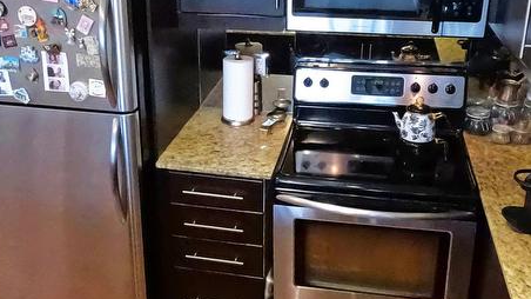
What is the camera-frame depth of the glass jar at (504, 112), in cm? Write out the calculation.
Opposite edges: (490, 111), (520, 116)
Actual span across the view ~ 10.7 cm
Span in pixels = sqrt((520 - 490)**2 + (116 - 111)**2) = 30 px
Focal length ~ 600 px
Depth = focal length * actual span / span in pixels = 600 * 10.7 / 30 = 214.0 cm
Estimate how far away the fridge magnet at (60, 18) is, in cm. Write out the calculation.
Opposite edges: (59, 7), (59, 25)
Actual span across the view ~ 5.8 cm
Span in pixels = 25 - 7 = 18 px
Depth = focal length * actual span / span in pixels = 600 * 5.8 / 18 = 193.3 cm
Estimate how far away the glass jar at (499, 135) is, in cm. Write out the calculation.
Opposite edges: (490, 134), (511, 134)
Actual span across the view ~ 7.5 cm
Span in pixels = 511 - 490 = 21 px
Depth = focal length * actual span / span in pixels = 600 * 7.5 / 21 = 214.3 cm
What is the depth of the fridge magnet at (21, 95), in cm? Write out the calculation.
Opposite edges: (13, 96), (29, 96)
Actual span across the view ~ 5.4 cm
Span in pixels = 29 - 13 = 16 px
Depth = focal length * actual span / span in pixels = 600 * 5.4 / 16 = 202.5 cm
